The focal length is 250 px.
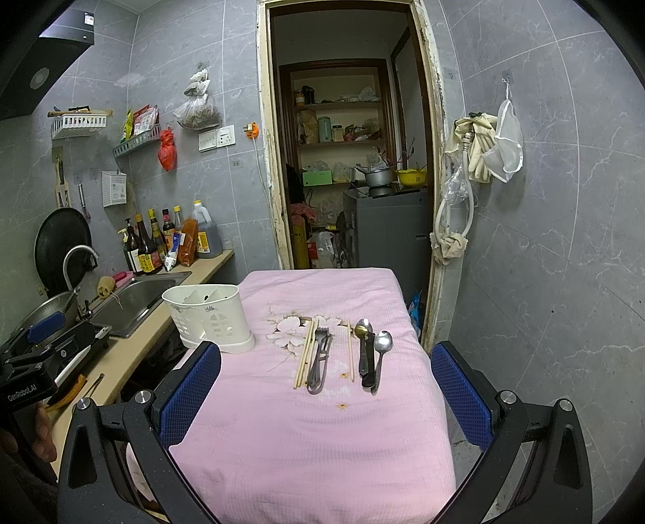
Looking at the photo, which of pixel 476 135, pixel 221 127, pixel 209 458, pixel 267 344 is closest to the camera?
pixel 209 458

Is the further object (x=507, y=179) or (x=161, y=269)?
(x=161, y=269)

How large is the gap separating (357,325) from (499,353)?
0.65 meters

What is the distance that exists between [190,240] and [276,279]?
46.3 cm

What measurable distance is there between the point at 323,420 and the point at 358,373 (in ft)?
0.35

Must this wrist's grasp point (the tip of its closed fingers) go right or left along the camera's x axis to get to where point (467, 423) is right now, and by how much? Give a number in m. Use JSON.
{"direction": "right", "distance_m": 0.051}

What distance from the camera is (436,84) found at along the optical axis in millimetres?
734

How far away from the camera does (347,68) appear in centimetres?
165.3

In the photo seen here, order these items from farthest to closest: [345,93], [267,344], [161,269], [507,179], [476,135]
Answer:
1. [345,93]
2. [161,269]
3. [476,135]
4. [507,179]
5. [267,344]

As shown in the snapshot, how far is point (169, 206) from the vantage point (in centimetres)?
97.0

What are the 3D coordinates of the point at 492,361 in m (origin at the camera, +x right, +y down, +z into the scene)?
(0.661, 0.351, 0.761)

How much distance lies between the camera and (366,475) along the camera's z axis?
221mm

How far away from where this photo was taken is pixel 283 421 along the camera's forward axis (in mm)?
308

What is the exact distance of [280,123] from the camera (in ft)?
3.07

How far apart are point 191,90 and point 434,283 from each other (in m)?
1.39

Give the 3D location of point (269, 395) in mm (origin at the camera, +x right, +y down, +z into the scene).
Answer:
(-88, 197, 356)

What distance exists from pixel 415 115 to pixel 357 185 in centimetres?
81.0

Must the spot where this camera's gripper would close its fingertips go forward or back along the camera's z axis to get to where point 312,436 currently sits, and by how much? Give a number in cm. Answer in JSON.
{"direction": "forward", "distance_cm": 15.4}

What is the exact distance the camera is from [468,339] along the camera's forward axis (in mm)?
988

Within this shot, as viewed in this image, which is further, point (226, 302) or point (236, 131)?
point (236, 131)

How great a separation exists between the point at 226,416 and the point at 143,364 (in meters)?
0.34

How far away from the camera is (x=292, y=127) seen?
190.8 centimetres

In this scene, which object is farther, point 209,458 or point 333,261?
point 333,261

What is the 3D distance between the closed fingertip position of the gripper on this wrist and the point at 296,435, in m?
0.25

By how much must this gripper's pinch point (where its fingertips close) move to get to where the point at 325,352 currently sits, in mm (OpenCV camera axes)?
(0, 111, 309)

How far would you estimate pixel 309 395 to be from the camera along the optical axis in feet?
1.15

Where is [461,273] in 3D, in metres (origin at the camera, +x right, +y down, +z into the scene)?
(0.650, 0.008, 1.046)
